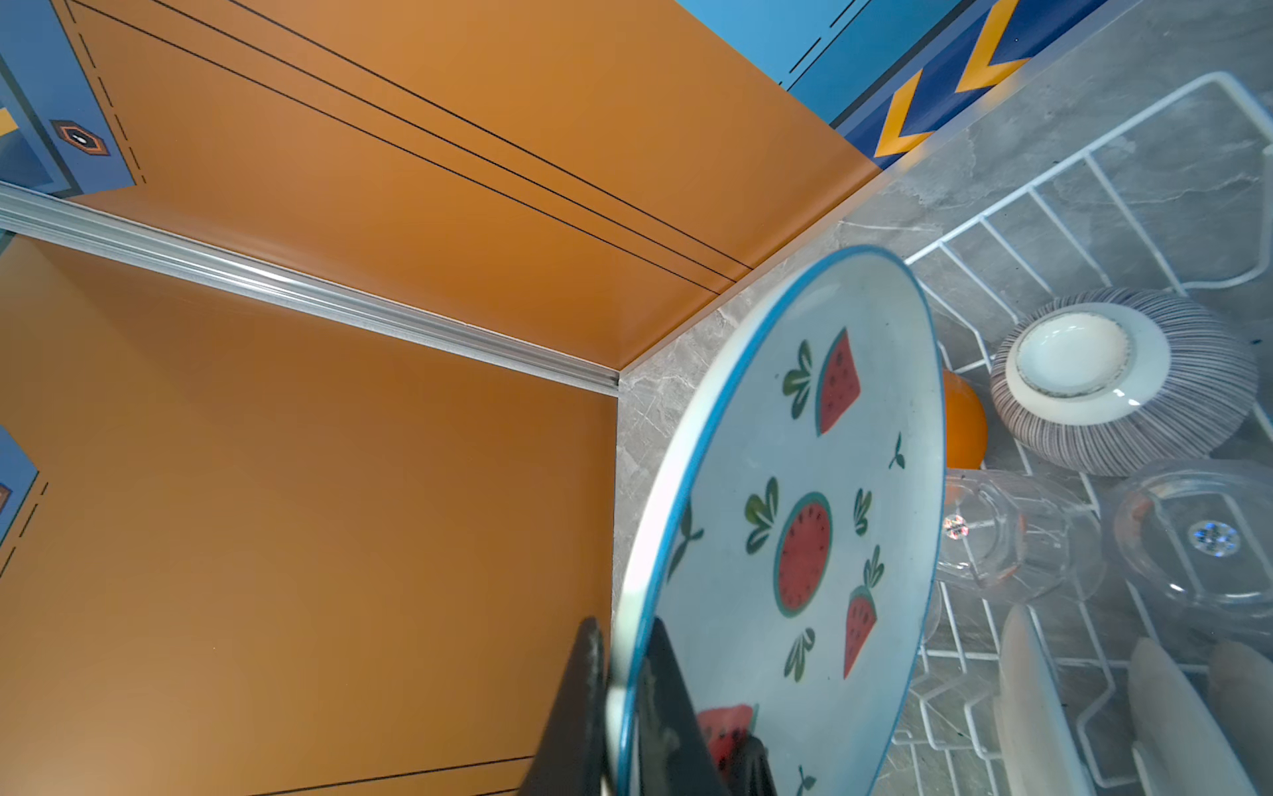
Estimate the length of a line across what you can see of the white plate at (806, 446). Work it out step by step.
Physical size ≈ 14.2 cm
Edges: (749, 730), (839, 252)
Apparent size = √((839 − 749)² + (730 − 252)²) = 486 px
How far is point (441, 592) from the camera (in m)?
0.701
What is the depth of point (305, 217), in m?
0.608
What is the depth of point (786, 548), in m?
0.149
